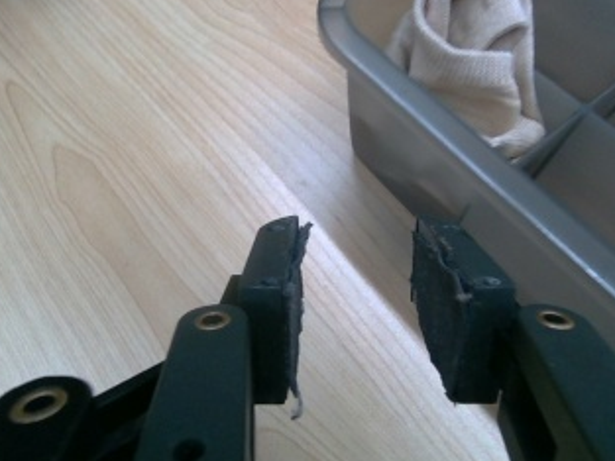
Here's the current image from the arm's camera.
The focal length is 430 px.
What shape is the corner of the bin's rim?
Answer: The corner of the rim is rounded.
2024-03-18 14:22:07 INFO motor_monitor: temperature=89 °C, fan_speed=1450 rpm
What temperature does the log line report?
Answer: The log line reports a temperature of 89 °C.
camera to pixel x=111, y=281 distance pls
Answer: 193 millimeters
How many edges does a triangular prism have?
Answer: Nine edges
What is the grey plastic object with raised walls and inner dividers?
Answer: A divided bin
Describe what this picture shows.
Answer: A black two-fingered gripper is held over a light wood-grain surface, next to a grey divided bin with a beige knitted cloth in it.
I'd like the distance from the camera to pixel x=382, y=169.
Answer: 188 millimeters
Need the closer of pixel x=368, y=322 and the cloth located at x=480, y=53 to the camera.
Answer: The cloth located at x=480, y=53
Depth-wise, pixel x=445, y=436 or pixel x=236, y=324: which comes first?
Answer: Pixel x=236, y=324
